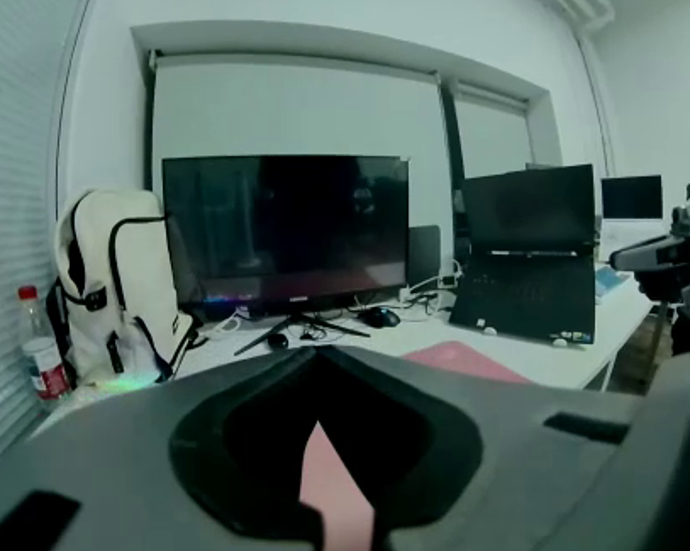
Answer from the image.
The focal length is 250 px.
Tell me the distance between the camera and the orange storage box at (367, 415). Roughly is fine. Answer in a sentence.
I can't tell, because I don't see any orange storage box.
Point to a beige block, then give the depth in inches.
I can't see the beige block here.
